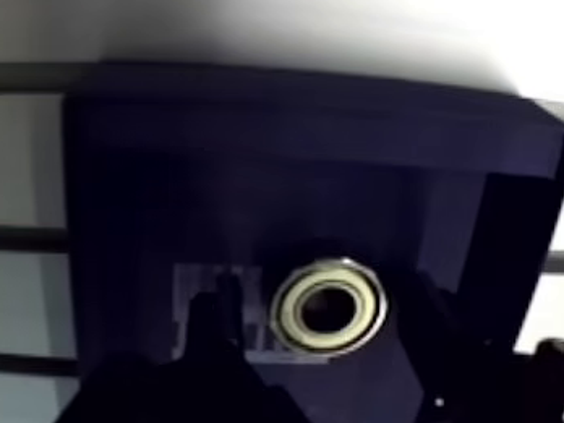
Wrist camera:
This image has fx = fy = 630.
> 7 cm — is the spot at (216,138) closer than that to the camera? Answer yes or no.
No.
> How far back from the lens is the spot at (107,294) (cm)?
16.4 cm.
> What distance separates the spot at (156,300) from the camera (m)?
0.180 m.
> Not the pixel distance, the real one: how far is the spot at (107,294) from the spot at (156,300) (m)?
0.019 m.
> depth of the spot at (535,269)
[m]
0.162 m.
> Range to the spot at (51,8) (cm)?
14.7 cm.
